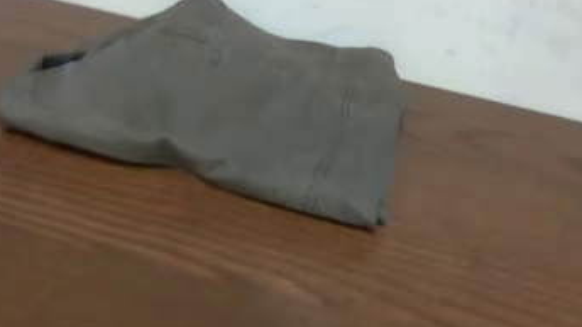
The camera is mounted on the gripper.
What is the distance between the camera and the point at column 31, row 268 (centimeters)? Close to 32.5 centimeters.
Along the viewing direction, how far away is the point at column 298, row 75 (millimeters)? I'd estimate 487 millimeters.
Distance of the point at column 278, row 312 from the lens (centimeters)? It's about 31.4 centimeters away.
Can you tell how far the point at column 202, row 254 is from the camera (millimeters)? It's about 346 millimeters away.
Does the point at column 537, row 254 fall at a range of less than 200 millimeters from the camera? no
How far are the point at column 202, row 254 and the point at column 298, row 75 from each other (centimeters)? Straight line: 20.3 centimeters.
